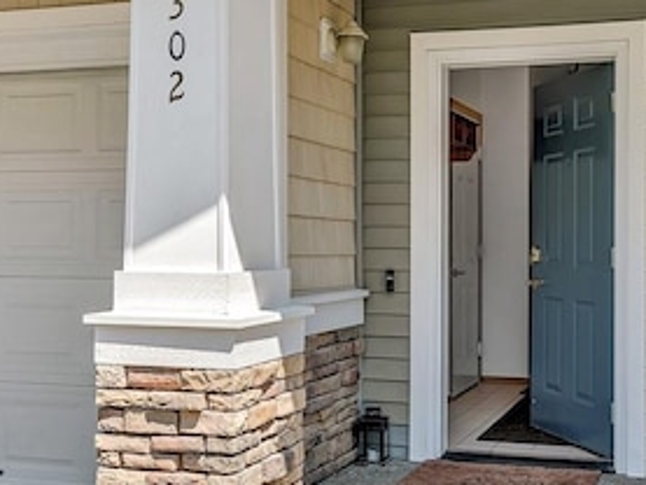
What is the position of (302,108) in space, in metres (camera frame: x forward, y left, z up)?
(3.74, 0.08, 0.56)

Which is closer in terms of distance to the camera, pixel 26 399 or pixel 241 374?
pixel 241 374

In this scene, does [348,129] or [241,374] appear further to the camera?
[348,129]

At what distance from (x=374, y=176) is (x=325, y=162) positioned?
45cm

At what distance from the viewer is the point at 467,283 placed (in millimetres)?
6311

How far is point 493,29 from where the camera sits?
4088mm

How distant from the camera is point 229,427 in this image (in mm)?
2847

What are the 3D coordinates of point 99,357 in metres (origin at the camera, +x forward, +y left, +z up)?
(3.04, 0.71, -0.37)

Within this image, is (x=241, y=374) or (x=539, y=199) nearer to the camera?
(x=241, y=374)

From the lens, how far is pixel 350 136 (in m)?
4.23

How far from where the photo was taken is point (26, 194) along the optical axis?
451cm

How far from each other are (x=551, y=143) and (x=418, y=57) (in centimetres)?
94

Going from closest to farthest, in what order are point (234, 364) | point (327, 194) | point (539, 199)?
point (234, 364), point (327, 194), point (539, 199)

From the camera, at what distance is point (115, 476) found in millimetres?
3018

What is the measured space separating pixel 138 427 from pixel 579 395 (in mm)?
2309

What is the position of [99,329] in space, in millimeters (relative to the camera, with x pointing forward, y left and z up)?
(3046, 710, -283)

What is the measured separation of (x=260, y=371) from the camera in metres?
2.98

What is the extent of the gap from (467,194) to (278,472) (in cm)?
356

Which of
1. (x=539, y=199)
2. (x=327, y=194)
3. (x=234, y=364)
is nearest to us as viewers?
(x=234, y=364)

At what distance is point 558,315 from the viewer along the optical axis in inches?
180

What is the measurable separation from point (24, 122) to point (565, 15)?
2606mm

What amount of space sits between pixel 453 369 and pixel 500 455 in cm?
168

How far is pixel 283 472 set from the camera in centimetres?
315
